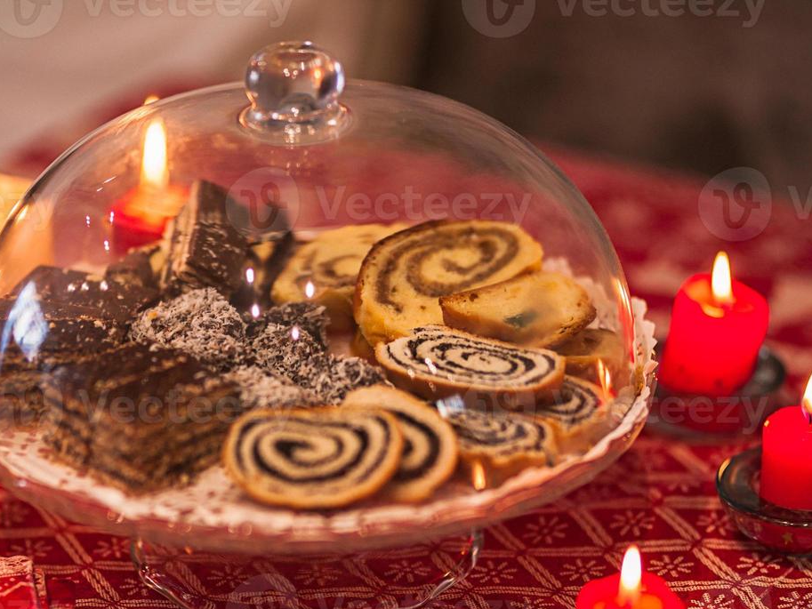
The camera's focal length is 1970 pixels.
The physical width of the layered chocolate cake slice at (140, 414) comes out to three inches.
